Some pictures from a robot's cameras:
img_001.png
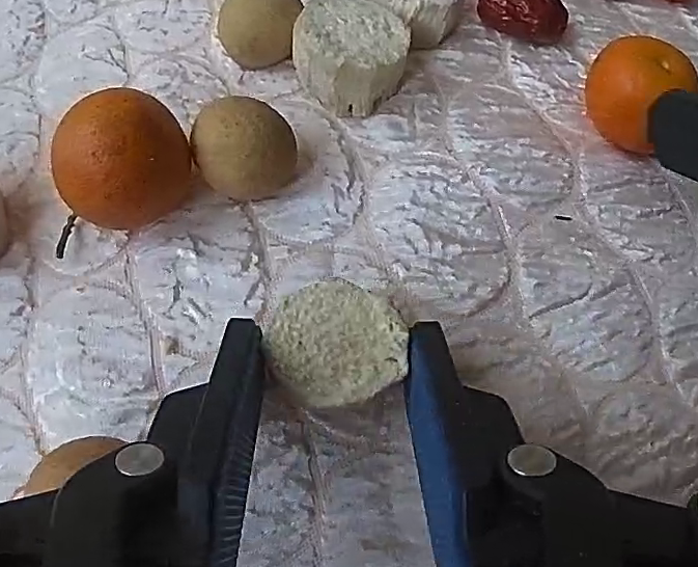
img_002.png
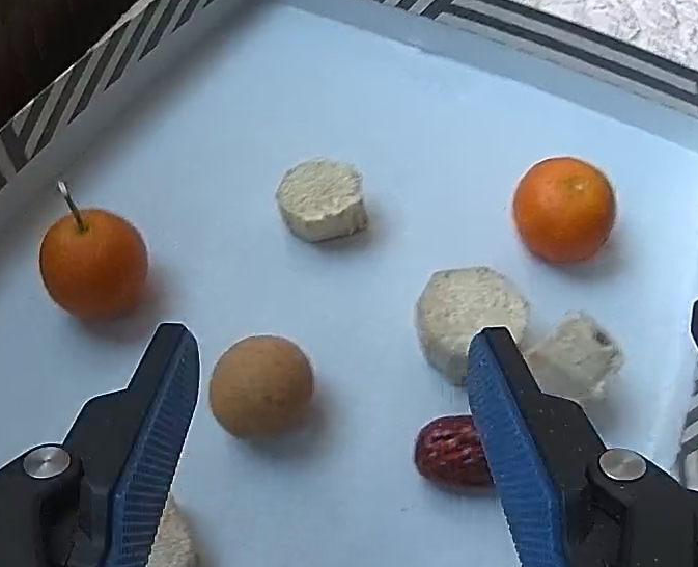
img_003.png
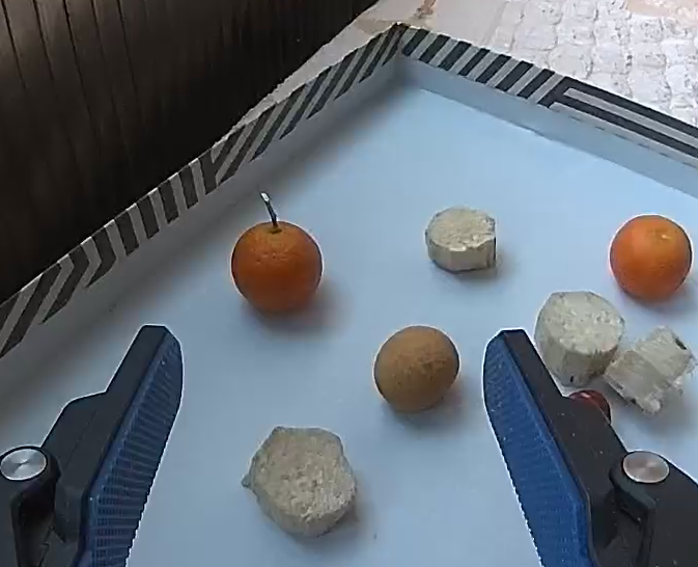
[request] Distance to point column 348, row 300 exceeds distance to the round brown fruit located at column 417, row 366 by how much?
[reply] 4.6 centimetres.
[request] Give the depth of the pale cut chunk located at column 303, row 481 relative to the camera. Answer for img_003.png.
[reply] 17.6 centimetres.
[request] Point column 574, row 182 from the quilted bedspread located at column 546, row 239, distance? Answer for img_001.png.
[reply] 2.2 centimetres.
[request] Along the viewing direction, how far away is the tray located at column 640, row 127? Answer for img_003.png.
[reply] 28.0 centimetres.
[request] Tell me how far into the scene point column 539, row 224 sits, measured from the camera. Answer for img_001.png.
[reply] 15.4 centimetres.
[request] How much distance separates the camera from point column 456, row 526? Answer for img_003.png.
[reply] 18.3 centimetres.
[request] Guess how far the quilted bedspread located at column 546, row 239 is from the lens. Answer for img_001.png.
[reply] 15.2 centimetres.
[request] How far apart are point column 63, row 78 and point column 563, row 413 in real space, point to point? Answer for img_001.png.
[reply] 16.1 centimetres.
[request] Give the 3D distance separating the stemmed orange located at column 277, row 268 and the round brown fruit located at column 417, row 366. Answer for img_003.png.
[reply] 5.9 centimetres.
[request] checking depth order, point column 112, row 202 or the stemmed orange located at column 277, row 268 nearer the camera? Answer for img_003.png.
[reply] The stemmed orange located at column 277, row 268.
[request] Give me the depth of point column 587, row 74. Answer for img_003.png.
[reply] 36.5 centimetres.
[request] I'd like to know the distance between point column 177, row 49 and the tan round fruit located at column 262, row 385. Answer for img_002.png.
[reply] 15.7 centimetres.
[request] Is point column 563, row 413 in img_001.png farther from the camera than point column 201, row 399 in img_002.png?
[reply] Nope.
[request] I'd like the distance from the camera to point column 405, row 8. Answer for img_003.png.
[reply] 42.4 centimetres.
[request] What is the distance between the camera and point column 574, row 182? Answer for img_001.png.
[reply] 16.1 centimetres.
